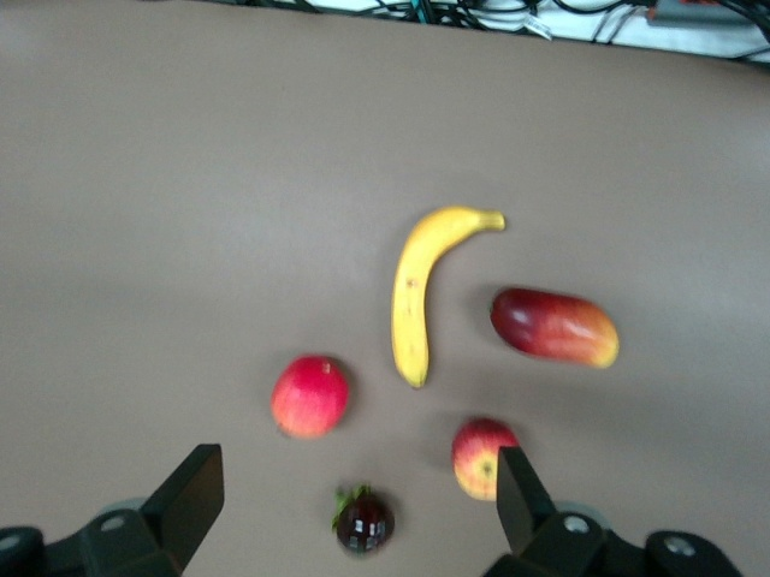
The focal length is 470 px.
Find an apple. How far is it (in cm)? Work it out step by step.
Position in the image: (477, 444)
Edges: (465, 491), (495, 419)
Apparent span = √((495 - 465)² + (491 - 419)²) = 78 px
Real span ≈ 7.2 cm
Depth = focal length × real span / apparent span = 470 × 7.2 / 78 = 43.4 cm
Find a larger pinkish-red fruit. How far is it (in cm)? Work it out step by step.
Position in the image: (308, 402)
Edges: (309, 356), (309, 438)
Apparent span = 438 - 356 = 82 px
Real span ≈ 8.0 cm
Depth = focal length × real span / apparent span = 470 × 8.0 / 82 = 45.9 cm
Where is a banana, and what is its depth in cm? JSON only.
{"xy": [450, 225], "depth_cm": 45.3}
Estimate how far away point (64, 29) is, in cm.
52.8
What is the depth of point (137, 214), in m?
0.527
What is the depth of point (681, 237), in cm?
44.9
